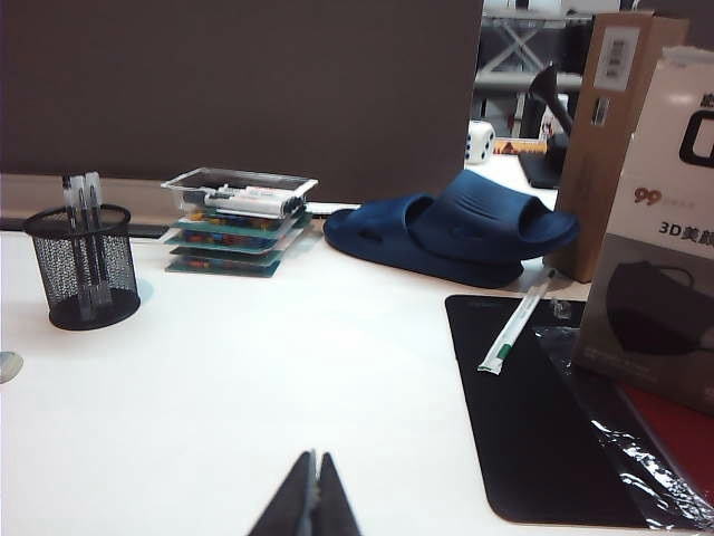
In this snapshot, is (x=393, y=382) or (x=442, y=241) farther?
(x=442, y=241)

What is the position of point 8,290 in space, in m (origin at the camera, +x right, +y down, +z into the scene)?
(-0.387, 0.027, 0.555)

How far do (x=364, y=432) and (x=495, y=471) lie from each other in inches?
3.74

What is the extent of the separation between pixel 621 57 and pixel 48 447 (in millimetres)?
617

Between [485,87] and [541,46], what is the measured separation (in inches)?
18.56

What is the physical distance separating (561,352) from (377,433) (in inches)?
7.91

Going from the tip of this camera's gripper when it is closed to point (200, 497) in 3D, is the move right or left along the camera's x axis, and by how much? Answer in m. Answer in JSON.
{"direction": "left", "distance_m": 0.093}

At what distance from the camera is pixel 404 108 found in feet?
2.403

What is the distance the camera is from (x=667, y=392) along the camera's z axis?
1.318 ft

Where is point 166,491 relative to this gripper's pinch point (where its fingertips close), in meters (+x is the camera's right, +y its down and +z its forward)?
(-0.115, 0.104, 0.225)

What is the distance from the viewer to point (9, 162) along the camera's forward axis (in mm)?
806

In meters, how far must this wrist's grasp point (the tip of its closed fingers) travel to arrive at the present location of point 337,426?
0.294

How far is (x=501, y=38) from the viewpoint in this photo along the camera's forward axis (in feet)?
11.608

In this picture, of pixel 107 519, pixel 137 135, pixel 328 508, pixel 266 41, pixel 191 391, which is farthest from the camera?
pixel 137 135

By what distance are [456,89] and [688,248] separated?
1.439 ft

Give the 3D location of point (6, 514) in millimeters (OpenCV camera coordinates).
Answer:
(-213, 148, 300)

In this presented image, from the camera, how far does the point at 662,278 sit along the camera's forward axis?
1.232 ft

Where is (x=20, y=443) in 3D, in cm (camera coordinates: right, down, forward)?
(-23.8, 12.3, 35.2)

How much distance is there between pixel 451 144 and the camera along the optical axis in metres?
0.751

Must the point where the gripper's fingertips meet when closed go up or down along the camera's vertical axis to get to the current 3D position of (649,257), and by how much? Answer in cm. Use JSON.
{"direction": "up", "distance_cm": 4.4}

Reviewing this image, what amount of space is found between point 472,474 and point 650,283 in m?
0.194

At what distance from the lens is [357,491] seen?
1.066 ft

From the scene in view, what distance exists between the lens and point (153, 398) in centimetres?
40.1

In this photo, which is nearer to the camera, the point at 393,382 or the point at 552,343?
the point at 393,382

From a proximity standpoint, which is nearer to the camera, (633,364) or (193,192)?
(633,364)

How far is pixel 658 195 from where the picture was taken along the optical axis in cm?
36.1

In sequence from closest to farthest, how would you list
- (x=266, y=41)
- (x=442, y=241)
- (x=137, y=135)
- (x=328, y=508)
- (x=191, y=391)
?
(x=328, y=508)
(x=191, y=391)
(x=442, y=241)
(x=266, y=41)
(x=137, y=135)
